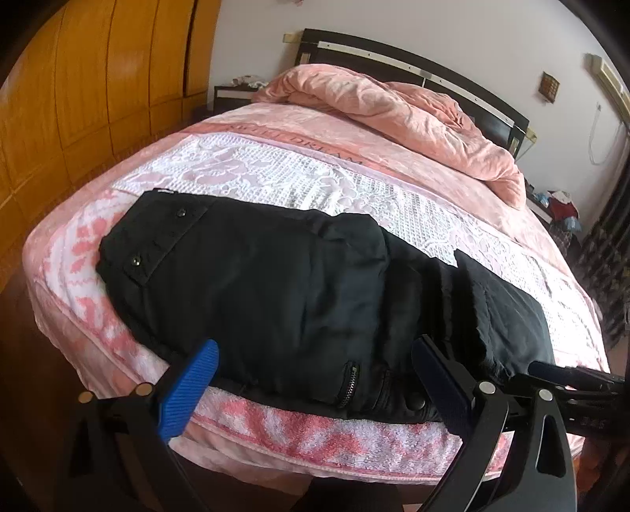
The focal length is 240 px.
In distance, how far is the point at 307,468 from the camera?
0.159m

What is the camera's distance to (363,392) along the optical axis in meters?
0.189

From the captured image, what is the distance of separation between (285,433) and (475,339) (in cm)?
19.7

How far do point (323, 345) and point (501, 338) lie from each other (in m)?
0.206

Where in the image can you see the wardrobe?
[79,91]

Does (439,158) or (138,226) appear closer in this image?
(138,226)

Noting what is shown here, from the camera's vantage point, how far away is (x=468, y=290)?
23.2 centimetres

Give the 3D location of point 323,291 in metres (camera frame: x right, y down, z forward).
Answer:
(0.008, 0.023, 0.238)

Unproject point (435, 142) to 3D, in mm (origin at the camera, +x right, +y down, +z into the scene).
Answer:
(490, -510, 798)

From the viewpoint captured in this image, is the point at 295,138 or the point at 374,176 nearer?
the point at 374,176

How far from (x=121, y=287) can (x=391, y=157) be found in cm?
79.4

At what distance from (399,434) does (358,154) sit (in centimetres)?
67.2

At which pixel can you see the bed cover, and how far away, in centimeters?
[252, 173], 43.9 centimeters

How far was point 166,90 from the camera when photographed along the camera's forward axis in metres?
1.231

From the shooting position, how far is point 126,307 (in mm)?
192

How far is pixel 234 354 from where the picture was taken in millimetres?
187

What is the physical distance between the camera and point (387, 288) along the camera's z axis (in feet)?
0.885

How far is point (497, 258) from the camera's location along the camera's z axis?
1.473 ft

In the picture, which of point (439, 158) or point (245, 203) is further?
point (439, 158)

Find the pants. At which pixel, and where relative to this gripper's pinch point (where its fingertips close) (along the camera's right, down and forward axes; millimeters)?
(284, 291), offset (-29, -13, 96)
